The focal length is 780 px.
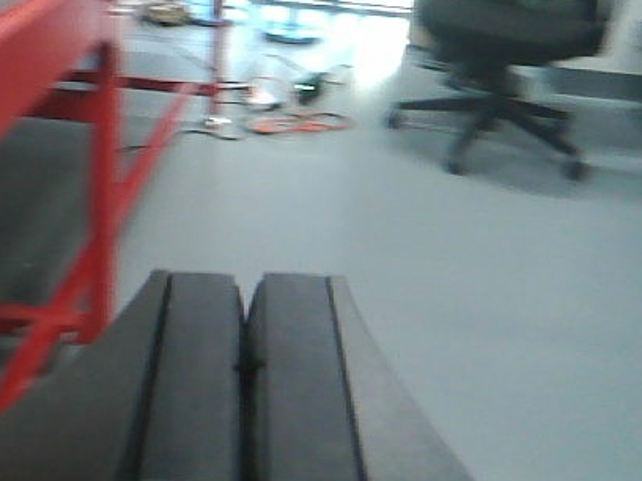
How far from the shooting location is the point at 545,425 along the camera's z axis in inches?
59.11

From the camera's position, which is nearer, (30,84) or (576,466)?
(30,84)

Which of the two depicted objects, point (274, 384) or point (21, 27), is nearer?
point (274, 384)

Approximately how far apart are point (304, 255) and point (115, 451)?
1.864 m

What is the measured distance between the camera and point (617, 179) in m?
2.657

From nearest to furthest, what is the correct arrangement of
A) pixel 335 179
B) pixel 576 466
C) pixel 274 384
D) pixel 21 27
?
pixel 274 384 → pixel 21 27 → pixel 576 466 → pixel 335 179

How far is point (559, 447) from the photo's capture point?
145.1 cm

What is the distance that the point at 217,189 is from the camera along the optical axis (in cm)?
219.3

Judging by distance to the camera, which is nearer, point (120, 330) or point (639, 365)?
point (120, 330)

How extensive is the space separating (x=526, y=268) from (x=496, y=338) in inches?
13.91

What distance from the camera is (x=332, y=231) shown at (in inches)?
81.10

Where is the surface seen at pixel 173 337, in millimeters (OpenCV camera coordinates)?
(-20, 13, 104)

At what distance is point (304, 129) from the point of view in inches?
105.86

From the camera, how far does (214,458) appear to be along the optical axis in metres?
0.084

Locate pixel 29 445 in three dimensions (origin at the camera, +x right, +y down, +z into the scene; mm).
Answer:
(-29, 20, 77)

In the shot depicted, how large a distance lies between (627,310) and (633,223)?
51.8 centimetres

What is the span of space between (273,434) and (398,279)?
5.935 ft

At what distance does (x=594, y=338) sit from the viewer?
69.78 inches

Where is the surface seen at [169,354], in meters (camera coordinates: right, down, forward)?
(-0.019, 0.015, 0.100)

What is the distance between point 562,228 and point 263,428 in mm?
2258

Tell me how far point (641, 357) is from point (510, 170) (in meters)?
0.954

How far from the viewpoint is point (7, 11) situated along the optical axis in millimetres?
682

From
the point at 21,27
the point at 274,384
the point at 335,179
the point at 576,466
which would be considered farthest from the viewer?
the point at 335,179
